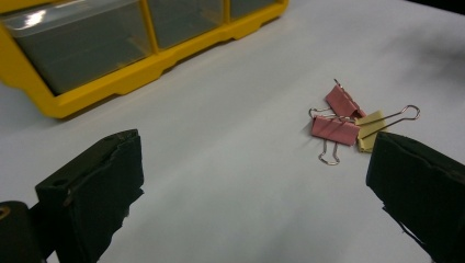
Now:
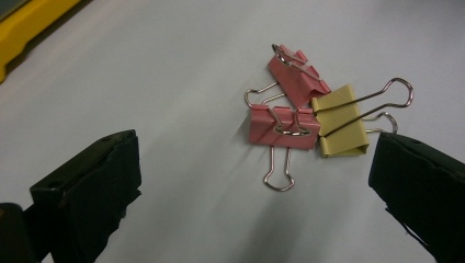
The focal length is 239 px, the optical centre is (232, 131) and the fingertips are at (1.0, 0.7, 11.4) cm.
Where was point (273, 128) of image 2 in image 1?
[328, 125]
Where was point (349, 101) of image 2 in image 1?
[379, 118]
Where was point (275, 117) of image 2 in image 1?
[330, 120]
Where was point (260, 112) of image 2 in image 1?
[319, 117]
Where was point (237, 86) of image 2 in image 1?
[303, 105]
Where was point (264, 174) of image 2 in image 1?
[320, 154]
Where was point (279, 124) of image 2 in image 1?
[332, 122]
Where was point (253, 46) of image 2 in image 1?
[316, 87]
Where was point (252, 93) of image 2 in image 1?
[313, 111]
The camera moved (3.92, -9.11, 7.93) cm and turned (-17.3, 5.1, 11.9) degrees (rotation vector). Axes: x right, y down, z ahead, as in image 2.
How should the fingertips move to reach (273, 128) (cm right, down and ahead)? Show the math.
Match in image 1: (328, 125)
Lens distortion: small
Corrected for the turn = (328, 125) rotated by (17.3, -5.1, -11.9) degrees = (299, 33)
Disparity in y = 33 - 128 = -95 px
Pixels from centre = 33 - 131 = -98 px
Depth = (focal length * move down - pixels from centre * move ahead) / disparity = (239 * (-9.11) - (-98) * 7.93) / (-95) = (-2177.29 - (-777.14)) / (-95) = -1400.15 / (-95) = 14.7 cm
Right of the camera = (x - centre x) * depth / focal length = (273 - 232) * 14.7 / 239 = 2.5 cm
Down from the camera = (y - centre y) * depth / focal length = (128 - 131) * 14.7 / 239 = -0.2 cm
From the fingertips = (right, down, depth) - fingertips = (2.5, -0.2, 14.7) - (1.0, 0.7, 11.4) = (1.5, -0.9, 3.3) cm
Between the fingers? no
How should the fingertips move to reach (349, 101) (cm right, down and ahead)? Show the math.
Match in image 1: (379, 118)
Lens distortion: small
Corrected for the turn = (379, 118) rotated by (17.3, -5.1, -11.9) degrees = (348, 15)
Disparity in y = 15 - 101 = -86 px
Pixels from centre = 15 - 131 = -116 px
Depth = (focal length * move down - pixels from centre * move ahead) / disparity = (239 * (-9.11) - (-116) * 7.93) / (-86) = (-2177.29 - (-919.88)) / (-86) = -1257.41 / (-86) = 14.6 cm
Right of the camera = (x - centre x) * depth / focal length = (349 - 232) * 14.6 / 239 = 7.1 cm
Down from the camera = (y - centre y) * depth / focal length = (101 - 131) * 14.6 / 239 = -1.8 cm
From the fingertips = (right, down, depth) - fingertips = (7.1, -1.8, 14.6) - (1.0, 0.7, 11.4) = (6.1, -2.5, 3.2) cm
Between the fingers? no
